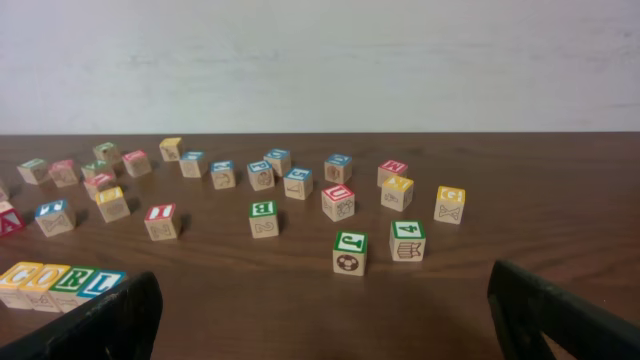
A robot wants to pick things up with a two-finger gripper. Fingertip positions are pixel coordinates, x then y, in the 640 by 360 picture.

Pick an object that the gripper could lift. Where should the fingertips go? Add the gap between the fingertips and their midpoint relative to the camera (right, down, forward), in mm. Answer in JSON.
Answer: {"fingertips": [[271, 198], [324, 179]], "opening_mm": 83, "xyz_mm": [-24, 14, 446]}

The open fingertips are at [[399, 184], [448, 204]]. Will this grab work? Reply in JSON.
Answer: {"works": false, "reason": "finger_hits_object"}

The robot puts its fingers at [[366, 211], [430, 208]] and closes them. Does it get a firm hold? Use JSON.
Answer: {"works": false, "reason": "slips"}

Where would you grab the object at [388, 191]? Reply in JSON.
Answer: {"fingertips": [[370, 192], [416, 190]]}

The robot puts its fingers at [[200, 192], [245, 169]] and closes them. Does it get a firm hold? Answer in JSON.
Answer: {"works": true}

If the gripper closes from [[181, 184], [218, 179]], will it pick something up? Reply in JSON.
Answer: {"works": false, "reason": "finger_hits_object"}

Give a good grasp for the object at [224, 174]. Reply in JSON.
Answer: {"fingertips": [[207, 182], [243, 177]]}

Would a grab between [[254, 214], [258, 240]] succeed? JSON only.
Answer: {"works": true}

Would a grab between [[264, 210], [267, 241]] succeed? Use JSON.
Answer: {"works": true}

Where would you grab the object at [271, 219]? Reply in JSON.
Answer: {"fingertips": [[243, 228], [287, 222]]}

